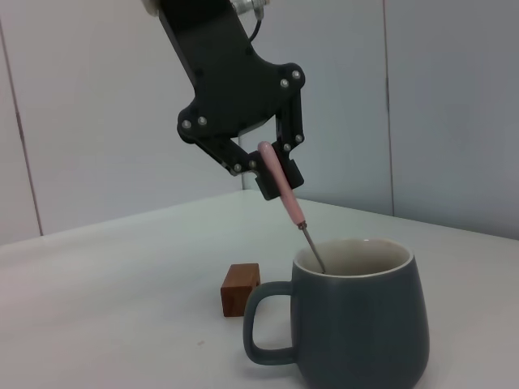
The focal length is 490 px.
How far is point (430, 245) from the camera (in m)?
0.602
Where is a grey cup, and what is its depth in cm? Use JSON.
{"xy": [361, 328], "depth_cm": 30.1}
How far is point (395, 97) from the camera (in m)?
0.714
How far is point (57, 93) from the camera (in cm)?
80.7
